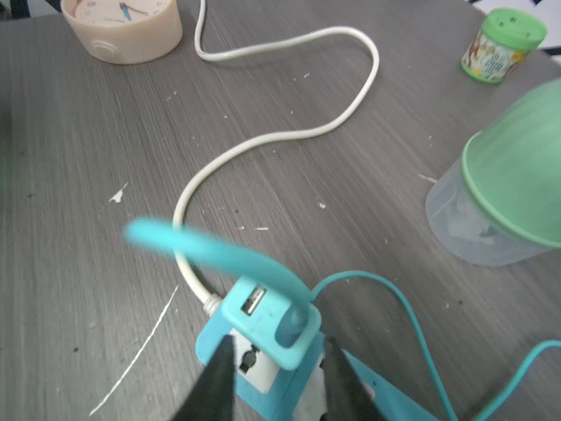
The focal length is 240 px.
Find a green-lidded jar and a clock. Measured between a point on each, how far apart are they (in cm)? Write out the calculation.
Green-lidded jar: at (513, 32), depth ≈ 27.2 cm
Clock: at (124, 31), depth ≈ 25.8 cm
Offset across the image ≈ 43.9 cm
Depth offset = 27.2 − 25.8 = 1.4 cm
Total distance = √(offset across the image² + depth offset²) = √(43.9² + 1.4²) = 43.9 cm
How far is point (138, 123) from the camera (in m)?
0.24
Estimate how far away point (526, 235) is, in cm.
13.9
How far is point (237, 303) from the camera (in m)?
0.10
